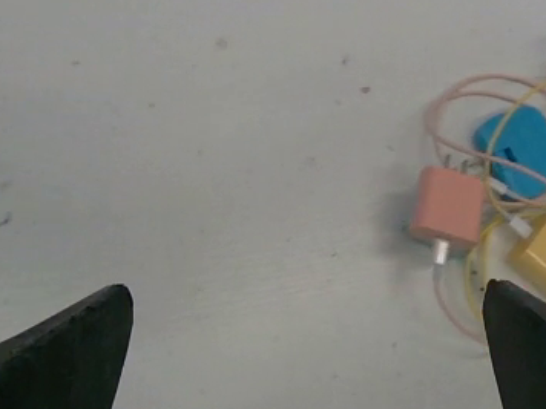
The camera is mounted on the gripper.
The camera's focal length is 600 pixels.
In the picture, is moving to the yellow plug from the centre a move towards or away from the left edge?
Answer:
Away from
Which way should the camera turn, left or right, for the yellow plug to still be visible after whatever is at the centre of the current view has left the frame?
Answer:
Right
